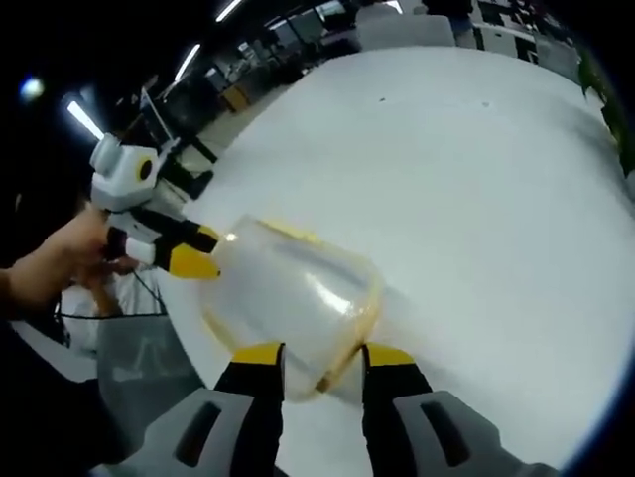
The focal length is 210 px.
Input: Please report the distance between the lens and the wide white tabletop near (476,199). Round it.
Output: The camera is 7 inches from the wide white tabletop near (476,199).
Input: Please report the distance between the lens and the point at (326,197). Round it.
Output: The camera is 11 inches from the point at (326,197).
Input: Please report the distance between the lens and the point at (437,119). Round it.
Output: The camera is 10 inches from the point at (437,119).
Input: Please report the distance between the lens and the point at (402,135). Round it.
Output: The camera is 11 inches from the point at (402,135).
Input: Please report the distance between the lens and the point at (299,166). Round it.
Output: The camera is 14 inches from the point at (299,166).
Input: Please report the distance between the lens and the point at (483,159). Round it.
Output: The camera is 8 inches from the point at (483,159).
